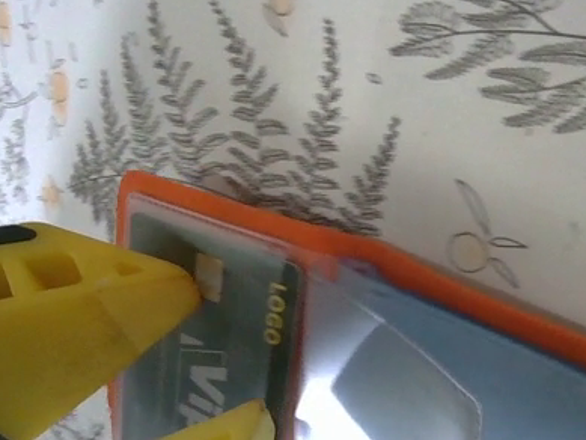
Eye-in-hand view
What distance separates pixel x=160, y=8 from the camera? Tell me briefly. Looks like 17.8 cm.
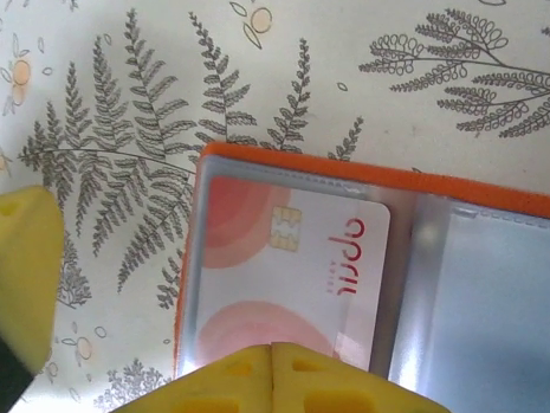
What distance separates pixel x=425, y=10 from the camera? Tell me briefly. Looks like 11.0 cm.
